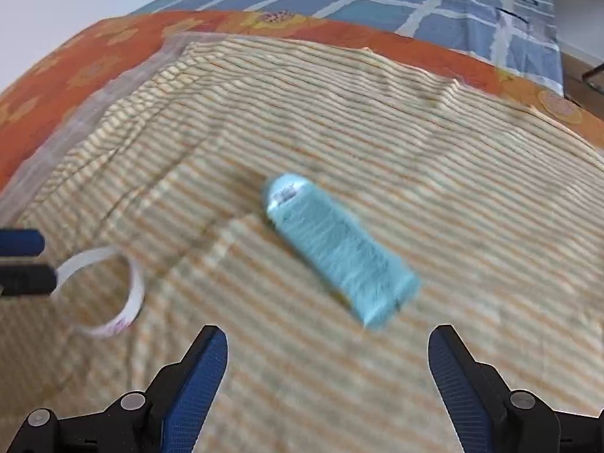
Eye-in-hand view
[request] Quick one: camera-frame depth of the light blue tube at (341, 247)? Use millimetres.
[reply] around 186 mm
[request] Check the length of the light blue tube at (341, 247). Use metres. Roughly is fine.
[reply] around 0.10 m
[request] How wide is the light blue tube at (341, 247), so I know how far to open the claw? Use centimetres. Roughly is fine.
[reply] around 4 cm
